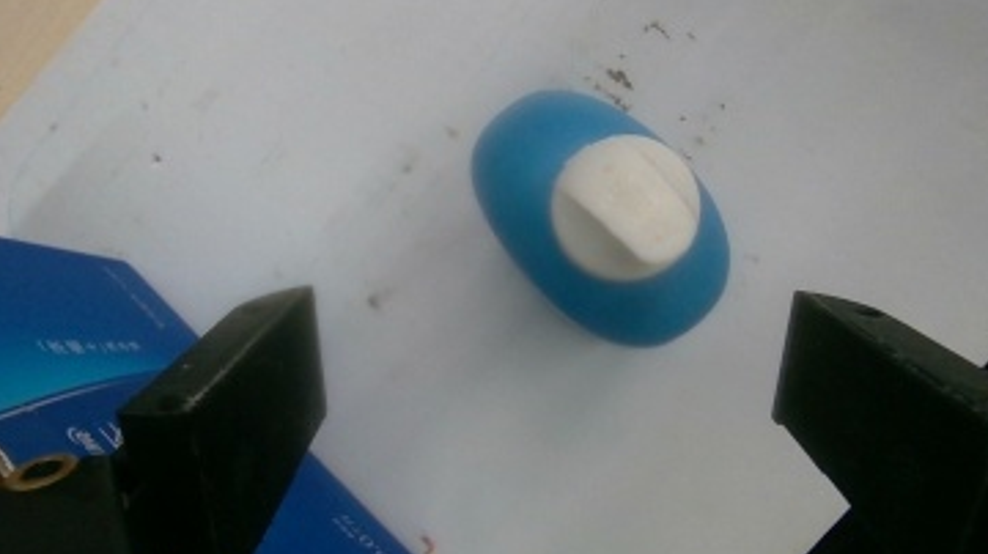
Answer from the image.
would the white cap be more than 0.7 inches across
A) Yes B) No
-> A
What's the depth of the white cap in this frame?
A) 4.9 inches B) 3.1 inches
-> A
